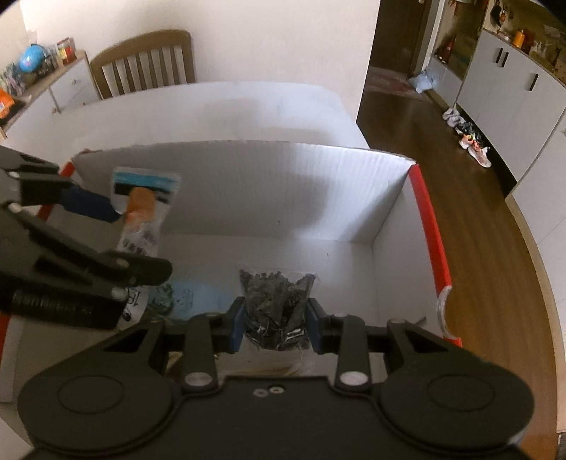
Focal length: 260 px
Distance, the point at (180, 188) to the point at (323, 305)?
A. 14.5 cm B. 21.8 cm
A
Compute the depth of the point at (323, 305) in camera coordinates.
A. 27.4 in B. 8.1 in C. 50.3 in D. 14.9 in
B
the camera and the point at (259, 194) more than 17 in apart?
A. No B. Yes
A
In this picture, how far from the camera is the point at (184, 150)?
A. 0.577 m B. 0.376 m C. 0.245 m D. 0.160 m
D
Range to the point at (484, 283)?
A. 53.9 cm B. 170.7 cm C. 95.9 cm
C
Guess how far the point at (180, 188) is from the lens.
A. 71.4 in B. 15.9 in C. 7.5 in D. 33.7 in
C
